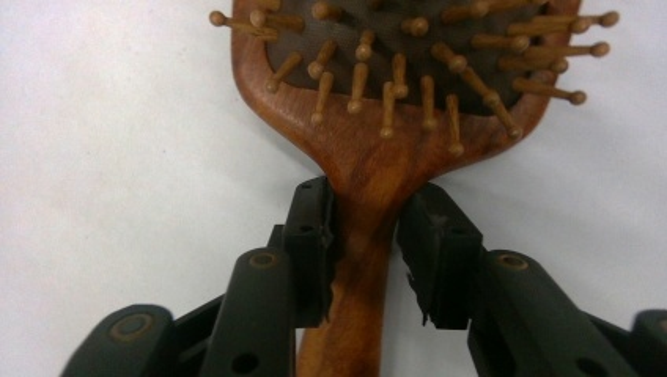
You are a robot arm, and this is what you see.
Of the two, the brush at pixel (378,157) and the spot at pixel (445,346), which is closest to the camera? The brush at pixel (378,157)
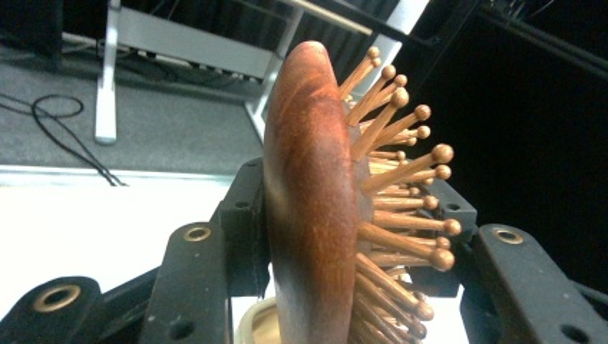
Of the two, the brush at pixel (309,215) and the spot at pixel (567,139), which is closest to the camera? The brush at pixel (309,215)
